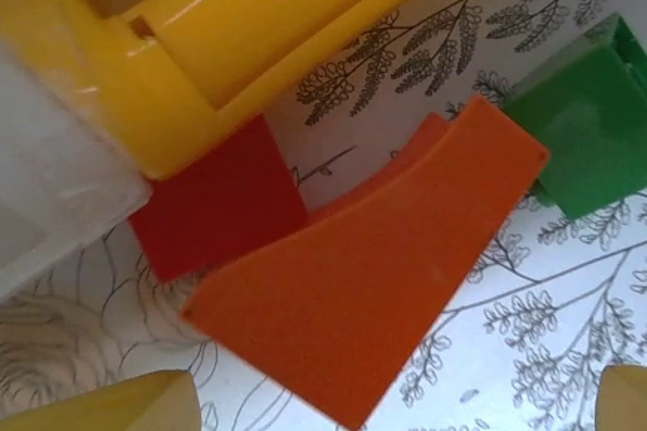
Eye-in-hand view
- To center the gripper on the orange lego at <333, 322>, go left or right?
- left
- Please estimate how far the orange lego at <333, 322> lies ahead of the gripper tips along its pointing axis. (in millimeters)
- 11 millimeters
- Compute the up-down displacement of the orange lego at <333, 322> from the gripper's pointing axis in the end effector's frame. (in millimeters)
- 5 millimeters up
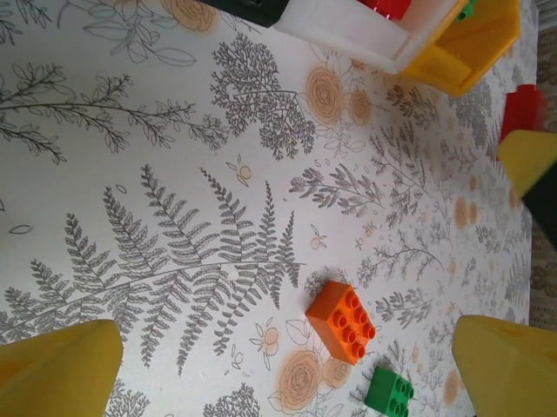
- To center the gripper on the orange lego at <337, 316>, go left or right?
- right
- Please estimate how far the orange lego at <337, 316> lies ahead of the gripper tips along its pointing axis. (in millimeters)
- 94 millimeters
- Compute the up-down displacement of the green lego at <389, 394> from the gripper's pointing axis in the end effector's frame. (in millimeters)
- 174 millimeters down
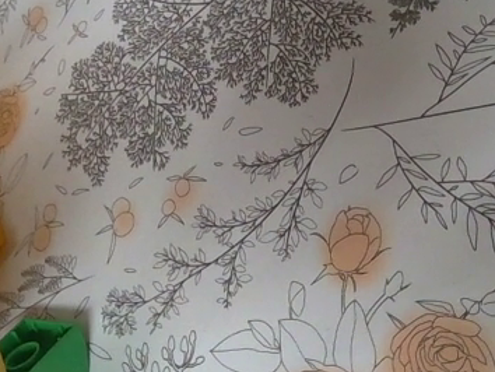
- To center the gripper on the green lego at <44, 353>, go left or right?
- left
- Please estimate how far the green lego at <44, 353> lies ahead of the gripper tips along its pointing axis. (in millimeters)
- 78 millimeters
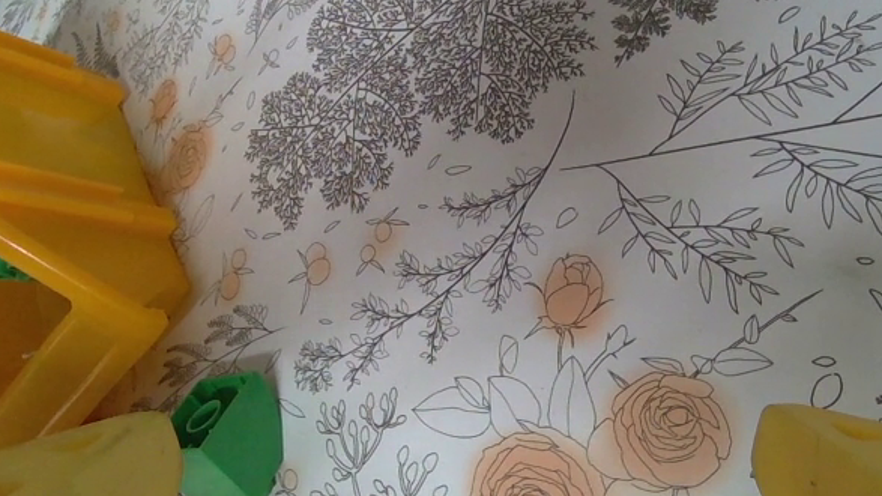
- To center the gripper on the orange-yellow container at <66, 209>, go left or right?
- left
- Please estimate how far the orange-yellow container at <66, 209> lies ahead of the gripper tips along its pointing axis. (in millimeters)
- 119 millimeters
